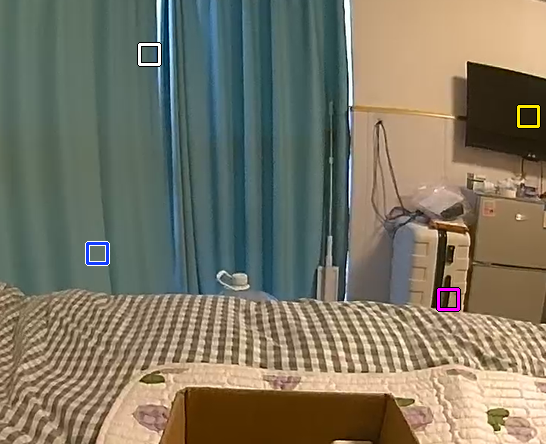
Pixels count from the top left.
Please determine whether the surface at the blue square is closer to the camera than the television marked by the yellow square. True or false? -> true
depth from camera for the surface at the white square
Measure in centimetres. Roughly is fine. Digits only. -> 207
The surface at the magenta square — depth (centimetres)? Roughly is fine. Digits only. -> 187
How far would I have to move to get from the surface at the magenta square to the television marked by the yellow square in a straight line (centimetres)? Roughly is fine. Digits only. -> 104
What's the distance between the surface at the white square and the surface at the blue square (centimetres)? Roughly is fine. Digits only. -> 105
